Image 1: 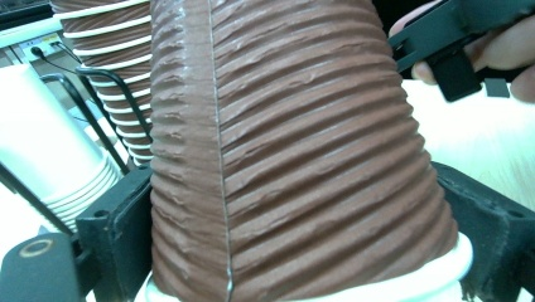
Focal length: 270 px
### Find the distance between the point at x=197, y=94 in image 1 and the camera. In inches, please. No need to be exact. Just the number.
2

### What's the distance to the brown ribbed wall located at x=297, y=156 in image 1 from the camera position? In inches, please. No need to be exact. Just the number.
2

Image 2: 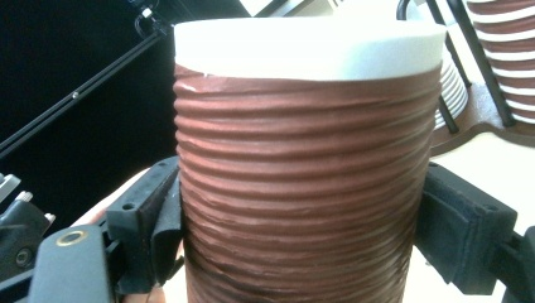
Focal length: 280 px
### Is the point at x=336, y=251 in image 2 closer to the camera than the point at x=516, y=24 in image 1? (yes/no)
yes

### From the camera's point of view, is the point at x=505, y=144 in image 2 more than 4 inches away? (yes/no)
yes

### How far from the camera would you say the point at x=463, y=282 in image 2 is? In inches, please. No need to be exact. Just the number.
3

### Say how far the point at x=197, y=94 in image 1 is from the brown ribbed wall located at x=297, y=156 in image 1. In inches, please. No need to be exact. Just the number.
1

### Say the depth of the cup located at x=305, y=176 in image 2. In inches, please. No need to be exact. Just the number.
2

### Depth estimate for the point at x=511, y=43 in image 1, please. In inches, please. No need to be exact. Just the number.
5

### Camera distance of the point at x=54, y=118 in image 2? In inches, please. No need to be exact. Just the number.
41

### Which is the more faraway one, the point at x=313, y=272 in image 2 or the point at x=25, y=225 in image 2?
point at x=25, y=225 in image 2

